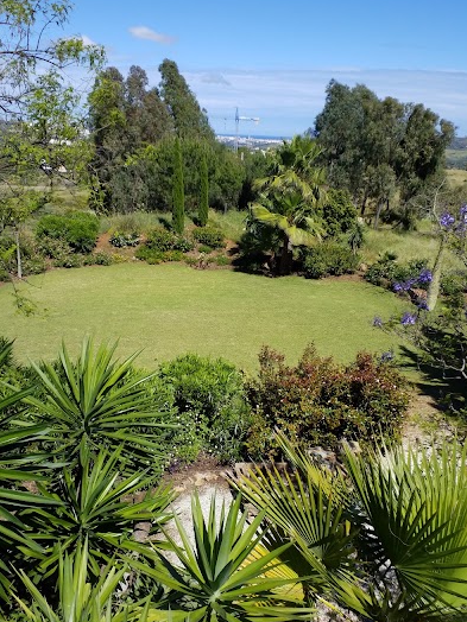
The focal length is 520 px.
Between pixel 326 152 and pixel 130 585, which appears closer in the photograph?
pixel 130 585

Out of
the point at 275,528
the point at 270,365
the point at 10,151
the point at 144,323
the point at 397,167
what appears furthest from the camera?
the point at 397,167

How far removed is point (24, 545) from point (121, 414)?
144cm

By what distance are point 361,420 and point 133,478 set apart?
3230 millimetres

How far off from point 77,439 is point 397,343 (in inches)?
337

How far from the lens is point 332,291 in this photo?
1518cm

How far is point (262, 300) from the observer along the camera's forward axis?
46.2ft

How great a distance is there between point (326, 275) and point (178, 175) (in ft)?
24.1

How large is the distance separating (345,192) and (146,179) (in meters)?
9.03

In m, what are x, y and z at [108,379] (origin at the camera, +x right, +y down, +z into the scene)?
(-1.04, 0.57, 4.28)

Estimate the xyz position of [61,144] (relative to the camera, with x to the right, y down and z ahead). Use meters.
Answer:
(-1.90, -1.84, 5.77)

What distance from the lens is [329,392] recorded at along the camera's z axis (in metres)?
6.30

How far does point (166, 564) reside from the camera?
2389mm

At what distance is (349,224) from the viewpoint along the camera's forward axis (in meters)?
18.6

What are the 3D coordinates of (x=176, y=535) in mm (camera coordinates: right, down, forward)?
(-509, 2011, 4535)

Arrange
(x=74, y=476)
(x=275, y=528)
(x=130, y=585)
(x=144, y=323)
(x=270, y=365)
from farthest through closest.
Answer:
(x=144, y=323) > (x=270, y=365) > (x=74, y=476) > (x=130, y=585) > (x=275, y=528)

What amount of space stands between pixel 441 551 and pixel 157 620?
1.27 metres

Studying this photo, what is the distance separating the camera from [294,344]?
35.3ft

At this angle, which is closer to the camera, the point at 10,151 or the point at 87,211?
the point at 10,151

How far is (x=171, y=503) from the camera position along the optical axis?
5.07 meters

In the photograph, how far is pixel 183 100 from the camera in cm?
3184

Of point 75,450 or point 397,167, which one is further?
point 397,167

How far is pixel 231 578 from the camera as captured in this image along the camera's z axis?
2.24 m
